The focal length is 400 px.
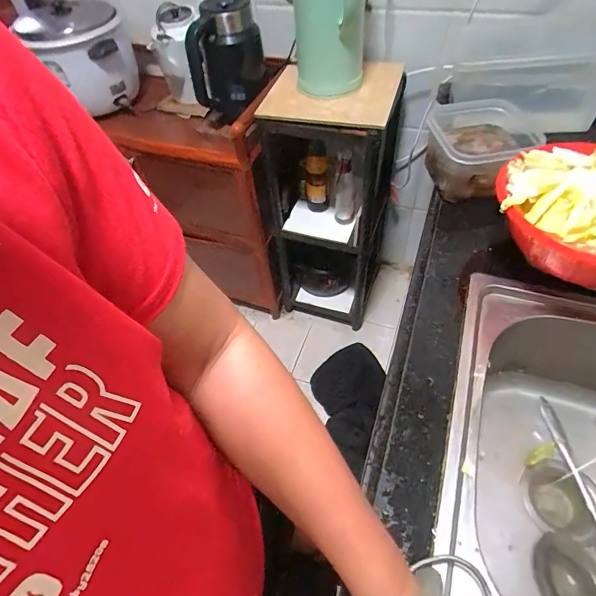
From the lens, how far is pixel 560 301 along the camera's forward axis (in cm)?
57.2

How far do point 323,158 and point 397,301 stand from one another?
72.0 centimetres

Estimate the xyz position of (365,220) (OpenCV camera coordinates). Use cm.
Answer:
(20.5, -23.5, 122.3)

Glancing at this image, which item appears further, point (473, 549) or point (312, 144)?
point (312, 144)

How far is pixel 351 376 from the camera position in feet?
4.509

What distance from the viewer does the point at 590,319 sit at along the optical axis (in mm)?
564

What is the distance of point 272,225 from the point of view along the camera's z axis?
4.008ft

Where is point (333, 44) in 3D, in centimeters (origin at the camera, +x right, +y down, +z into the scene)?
(7.6, -54.8, 85.8)

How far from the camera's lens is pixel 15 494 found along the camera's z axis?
151mm

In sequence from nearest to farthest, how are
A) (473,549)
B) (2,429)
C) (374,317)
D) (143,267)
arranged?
(2,429), (143,267), (473,549), (374,317)

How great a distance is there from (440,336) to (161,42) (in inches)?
39.73

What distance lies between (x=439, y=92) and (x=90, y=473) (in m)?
1.035

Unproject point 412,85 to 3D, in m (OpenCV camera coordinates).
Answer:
(0.306, -0.571, 1.075)

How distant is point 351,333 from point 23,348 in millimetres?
1350

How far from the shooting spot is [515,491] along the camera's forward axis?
596 millimetres

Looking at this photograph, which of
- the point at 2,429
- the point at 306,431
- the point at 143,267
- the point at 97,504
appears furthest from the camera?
the point at 306,431

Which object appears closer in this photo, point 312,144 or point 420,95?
point 312,144

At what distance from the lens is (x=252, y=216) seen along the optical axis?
1115 millimetres

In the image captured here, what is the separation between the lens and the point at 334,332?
1441 millimetres

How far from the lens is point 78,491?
0.530ft

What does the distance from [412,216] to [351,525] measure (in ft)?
4.172

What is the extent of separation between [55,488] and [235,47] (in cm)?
101.8
